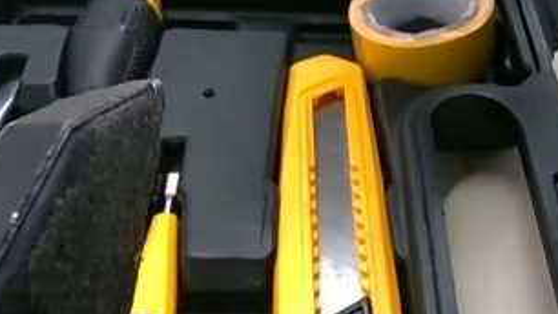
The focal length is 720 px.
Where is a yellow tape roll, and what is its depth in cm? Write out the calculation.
Position in the image: (423, 20)
Edges: (351, 27), (493, 27)
Apparent size = 493 - 351 = 142 px
True size ~ 4.4 cm
Distance from the camera = focal length * true size / apparent size = 720 * 4.4 / 142 = 22.3 cm
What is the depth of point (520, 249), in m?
0.20
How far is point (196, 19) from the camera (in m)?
0.25
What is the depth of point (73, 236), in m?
0.07
